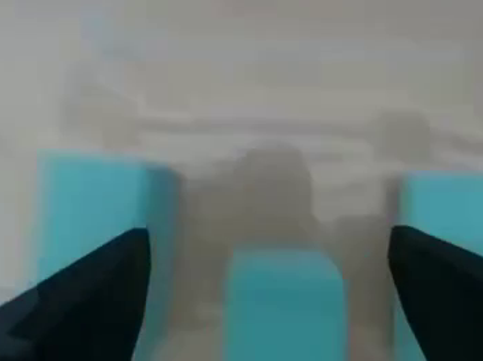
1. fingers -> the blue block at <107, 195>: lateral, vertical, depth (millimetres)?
Left by 41 mm; up by 12 mm; forward by 4 mm
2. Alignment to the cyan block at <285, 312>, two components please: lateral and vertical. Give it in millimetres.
Right by 3 mm; down by 17 mm
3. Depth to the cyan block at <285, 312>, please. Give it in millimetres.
112 mm
